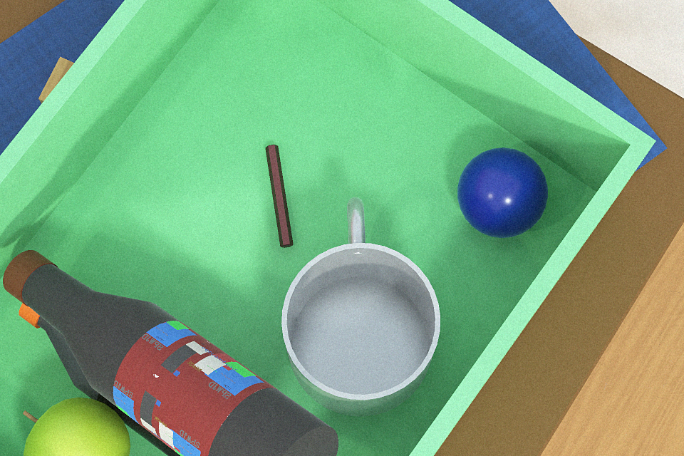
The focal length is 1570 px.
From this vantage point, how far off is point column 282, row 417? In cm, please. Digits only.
82.7
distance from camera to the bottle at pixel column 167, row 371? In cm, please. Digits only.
85.4
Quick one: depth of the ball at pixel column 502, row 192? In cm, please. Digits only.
96.1
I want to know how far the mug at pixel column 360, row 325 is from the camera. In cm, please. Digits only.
99.6
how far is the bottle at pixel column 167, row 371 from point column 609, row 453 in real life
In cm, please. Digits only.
97.3
